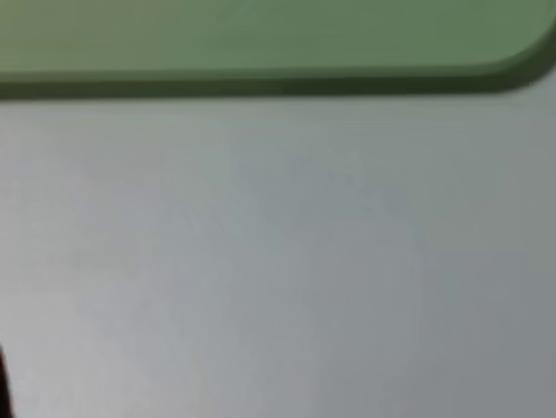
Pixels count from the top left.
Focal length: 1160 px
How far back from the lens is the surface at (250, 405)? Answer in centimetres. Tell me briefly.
Somewhere near 36.0 cm.

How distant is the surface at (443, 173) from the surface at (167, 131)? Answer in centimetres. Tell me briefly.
Around 9.5 cm, point to point.

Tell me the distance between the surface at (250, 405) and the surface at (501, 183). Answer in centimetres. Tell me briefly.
Approximately 10.7 cm.

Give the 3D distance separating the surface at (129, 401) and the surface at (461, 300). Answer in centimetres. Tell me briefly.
10.5 cm

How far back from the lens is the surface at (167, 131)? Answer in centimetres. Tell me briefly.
Somewhere near 40.2 cm.

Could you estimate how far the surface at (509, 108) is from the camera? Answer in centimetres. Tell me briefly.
About 39.1 cm.

